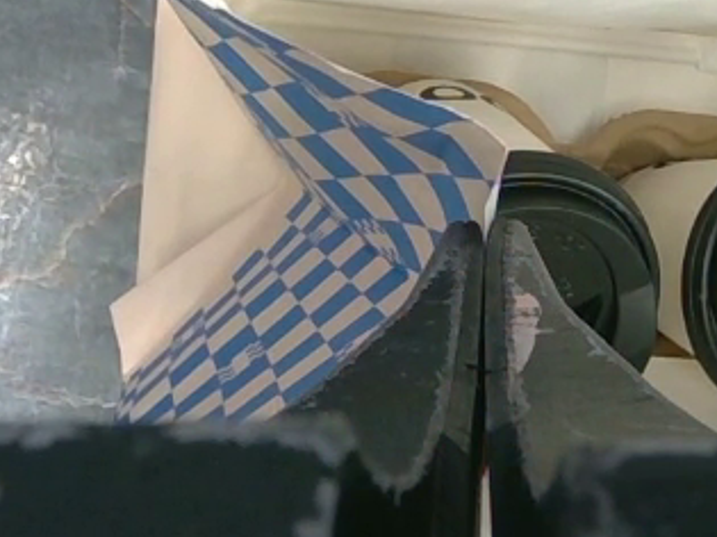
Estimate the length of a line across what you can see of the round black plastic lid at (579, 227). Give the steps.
Real size ≈ 6.1 cm
Edge pixels: (518, 150), (654, 321)
Size in the image = √((654 - 518)² + (321 - 150)²) = 218 px
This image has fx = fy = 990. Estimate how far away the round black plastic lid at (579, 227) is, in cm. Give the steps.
Distance = focal length × real size / size in the image = 990 × 6.1 / 218 = 27.7 cm
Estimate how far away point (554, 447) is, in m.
0.071
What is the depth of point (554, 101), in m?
0.421
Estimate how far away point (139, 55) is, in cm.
36.7
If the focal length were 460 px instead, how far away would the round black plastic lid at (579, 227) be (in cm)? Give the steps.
Distance = focal length × real size / size in the image = 460 × 6.1 / 218 = 12.9 cm
